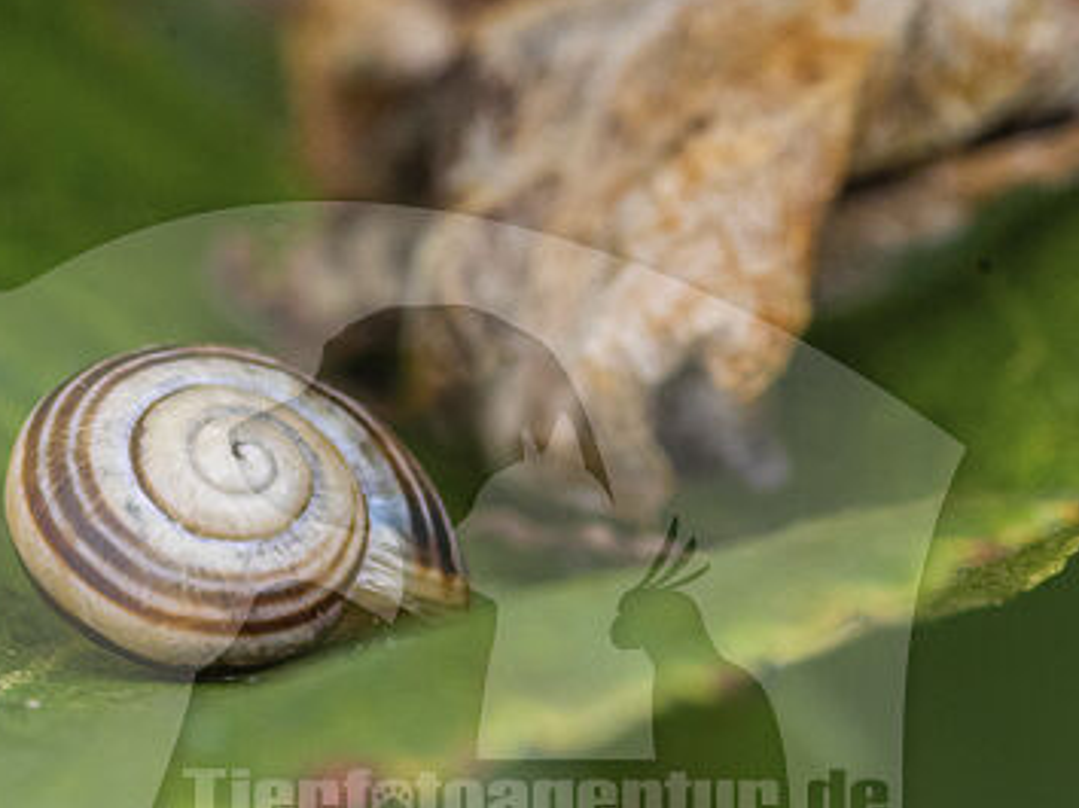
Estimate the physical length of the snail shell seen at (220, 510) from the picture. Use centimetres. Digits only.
1.9
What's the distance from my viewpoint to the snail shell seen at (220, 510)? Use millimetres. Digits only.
89
